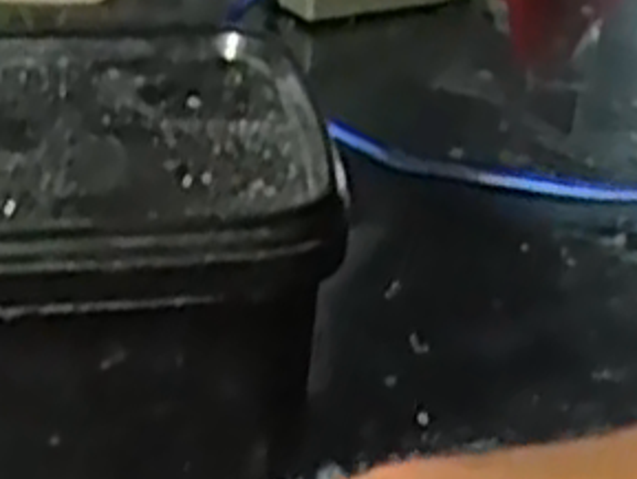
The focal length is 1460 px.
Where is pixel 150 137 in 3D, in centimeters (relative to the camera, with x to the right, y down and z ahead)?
(-4.1, -2.5, 35.9)

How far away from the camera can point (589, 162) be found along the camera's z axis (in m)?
0.53

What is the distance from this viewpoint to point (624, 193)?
1.591 feet

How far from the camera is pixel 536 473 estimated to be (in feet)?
0.78

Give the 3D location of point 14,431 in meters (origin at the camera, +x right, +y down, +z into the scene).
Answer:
(-0.067, 0.042, 0.320)

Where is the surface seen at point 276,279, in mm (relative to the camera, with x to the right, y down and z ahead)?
(-9, 8, 308)

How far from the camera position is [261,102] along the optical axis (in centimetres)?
37.7

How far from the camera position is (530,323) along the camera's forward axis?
41.1 cm

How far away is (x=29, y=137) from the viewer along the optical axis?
35.5cm

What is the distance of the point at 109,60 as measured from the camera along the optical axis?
39.9cm

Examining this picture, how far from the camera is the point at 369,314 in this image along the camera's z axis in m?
0.41

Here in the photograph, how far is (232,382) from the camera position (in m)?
0.33

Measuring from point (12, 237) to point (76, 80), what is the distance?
0.338 ft

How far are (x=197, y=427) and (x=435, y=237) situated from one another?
0.15 m

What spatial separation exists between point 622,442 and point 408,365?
13.9 centimetres
